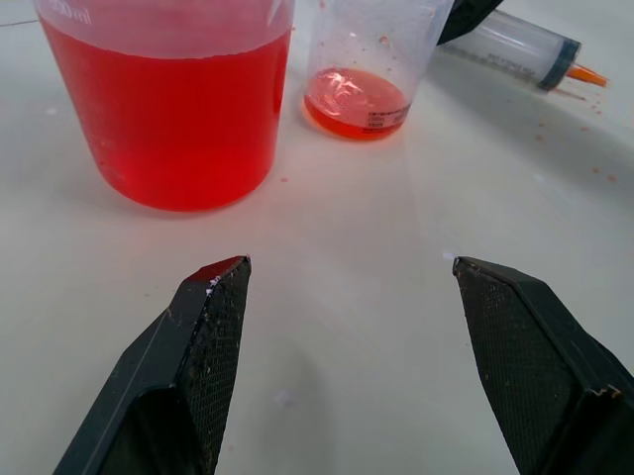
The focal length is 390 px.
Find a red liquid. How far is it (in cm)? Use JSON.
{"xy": [358, 104], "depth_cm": 21.0}
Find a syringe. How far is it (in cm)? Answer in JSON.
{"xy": [507, 44], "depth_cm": 28.0}
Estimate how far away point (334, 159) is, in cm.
20.6
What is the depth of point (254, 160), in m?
0.167
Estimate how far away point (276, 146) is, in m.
0.206
